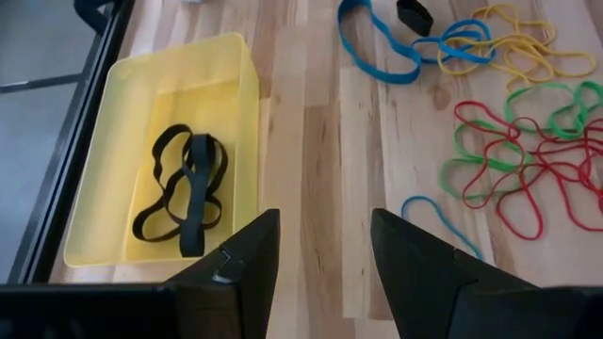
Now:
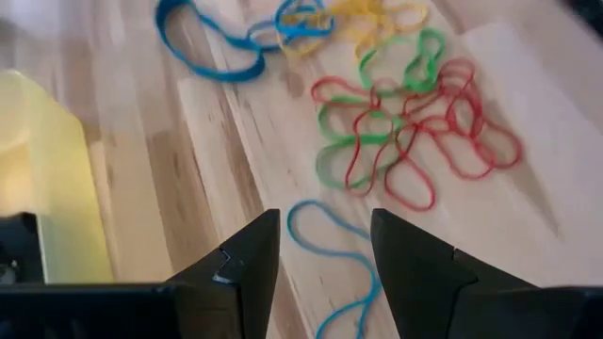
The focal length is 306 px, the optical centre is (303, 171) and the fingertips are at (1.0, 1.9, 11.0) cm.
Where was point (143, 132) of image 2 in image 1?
[303, 101]
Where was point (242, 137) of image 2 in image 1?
[383, 128]
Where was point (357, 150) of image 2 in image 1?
[482, 170]
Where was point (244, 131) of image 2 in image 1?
[385, 124]
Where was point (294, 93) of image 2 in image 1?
[438, 106]
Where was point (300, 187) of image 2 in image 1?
[420, 184]
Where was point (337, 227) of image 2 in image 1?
[444, 226]
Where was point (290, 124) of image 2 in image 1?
[426, 131]
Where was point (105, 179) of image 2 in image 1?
[267, 128]
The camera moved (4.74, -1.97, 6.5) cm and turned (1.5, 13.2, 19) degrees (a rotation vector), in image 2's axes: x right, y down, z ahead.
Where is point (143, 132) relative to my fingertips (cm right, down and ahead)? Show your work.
Match in image 1: (303, 101)
Lens distortion: small
Without the rotation = (303, 101) rotated by (-1.5, -13.2, -19) degrees = (210, 123)
Disparity in x = 210 - 143 = 67 px
Pixels from centre = 210 - 303 = -93 px
Depth = (focal length · move right - pixels from centre · move ahead) / disparity = (306 · 4.74 - (-93) · 6.5) / 67 = (1450.44 - (-604.5)) / 67 = 2054.94 / 67 = 30.7 cm
Right of the camera = (x - centre x) · depth / focal length = (143 - 303) · 30.7 / 306 = -16.1 cm
Down from the camera = (y - centre y) · depth / focal length = (132 - 171) · 30.7 / 306 = -3.9 cm
From the fingertips = (right, down, depth) - fingertips = (-16.1, -3.9, 30.7) - (1.0, 1.9, 11.0) = (-17.1, -5.8, 19.7) cm
Would closing now pinch that exact spot? no
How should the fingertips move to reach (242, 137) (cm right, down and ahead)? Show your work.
Match in image 1: (383, 128)
Lens distortion: small
Without the rotation = (383, 128) rotated by (-1.5, -13.2, -19) degrees = (296, 126)
Disparity in x = 296 - 242 = 54 px
Pixels from centre = 296 - 303 = -7 px
Depth = (focal length · move right - pixels from centre · move ahead) / disparity = (306 · 4.74 - (-7) · 6.5) / 54 = (1450.44 - (-45.5)) / 54 = 1495.94 / 54 = 27.7 cm
Right of the camera = (x - centre x) · depth / focal length = (242 - 303) · 27.7 / 306 = -5.5 cm
Down from the camera = (y - centre y) · depth / focal length = (137 - 171) · 27.7 / 306 = -3.1 cm
From the fingertips = (right, down, depth) - fingertips = (-5.5, -3.1, 27.7) - (1.0, 1.9, 11.0) = (-6.5, -5.0, 16.7) cm
Would closing now pinch that exact spot? no
